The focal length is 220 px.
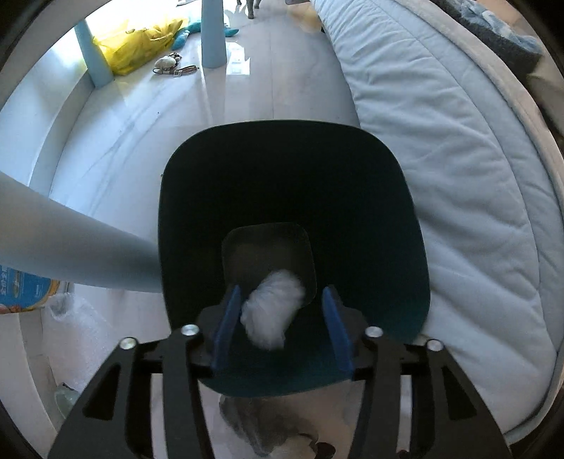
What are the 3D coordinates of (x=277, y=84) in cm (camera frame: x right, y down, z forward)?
(-1.2, -44.5, 55.8)

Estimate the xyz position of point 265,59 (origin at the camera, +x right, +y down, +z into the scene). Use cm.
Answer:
(-5.5, -59.3, 58.4)

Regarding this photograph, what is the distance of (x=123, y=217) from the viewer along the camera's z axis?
39.8cm

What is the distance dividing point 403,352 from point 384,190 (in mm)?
195

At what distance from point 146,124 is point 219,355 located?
622 mm

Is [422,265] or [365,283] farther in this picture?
[365,283]

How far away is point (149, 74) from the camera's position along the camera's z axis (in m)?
0.500

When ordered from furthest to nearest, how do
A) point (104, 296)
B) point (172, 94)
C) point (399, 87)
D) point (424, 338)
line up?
1. point (172, 94)
2. point (104, 296)
3. point (399, 87)
4. point (424, 338)

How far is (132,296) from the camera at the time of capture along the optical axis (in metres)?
0.359

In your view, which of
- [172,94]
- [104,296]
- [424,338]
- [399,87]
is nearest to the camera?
[424,338]

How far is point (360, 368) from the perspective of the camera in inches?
2.31

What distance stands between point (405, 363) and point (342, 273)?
11.28 inches

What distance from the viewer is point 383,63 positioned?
237mm

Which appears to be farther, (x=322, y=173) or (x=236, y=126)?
(x=322, y=173)

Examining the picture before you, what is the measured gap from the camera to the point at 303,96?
0.560m

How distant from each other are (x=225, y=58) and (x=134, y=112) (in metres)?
0.341

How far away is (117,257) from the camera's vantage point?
5.76 inches

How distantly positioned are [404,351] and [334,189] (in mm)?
258

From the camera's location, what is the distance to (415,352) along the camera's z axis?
5.9cm

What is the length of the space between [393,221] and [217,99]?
54.9cm

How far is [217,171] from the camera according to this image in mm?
213

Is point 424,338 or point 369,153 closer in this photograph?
point 424,338

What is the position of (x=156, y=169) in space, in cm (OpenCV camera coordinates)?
(-29.6, -14.2, 43.6)
